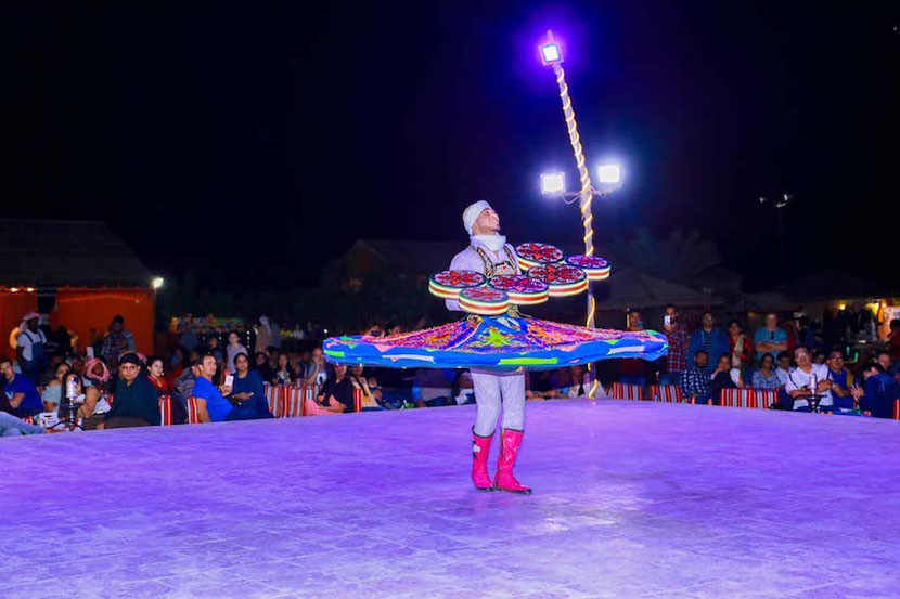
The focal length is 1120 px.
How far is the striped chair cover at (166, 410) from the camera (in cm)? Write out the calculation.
Opposite edges: (165, 395), (167, 425)
Actual size: about 29.8 cm
Apparent size = sqrt((167 - 165)^2 + (425 - 395)^2) = 30 px
Depth = focal length * actual size / apparent size = 1120 * 29.8 / 30 = 1112.5 cm
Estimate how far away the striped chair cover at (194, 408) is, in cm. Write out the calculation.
Opposite edges: (191, 396), (195, 424)
Actual size: about 27.7 cm
Apparent size = sqrt((195 - 191)^2 + (424 - 396)^2) = 28 px
Depth = focal length * actual size / apparent size = 1120 * 27.7 / 28 = 1108.0 cm
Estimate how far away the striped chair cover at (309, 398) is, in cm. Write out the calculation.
Opposite edges: (310, 384), (309, 415)
Actual size: about 35.6 cm
Apparent size = sqrt((310 - 309)^2 + (415 - 384)^2) = 31 px
Depth = focal length * actual size / apparent size = 1120 * 35.6 / 31 = 1286.2 cm
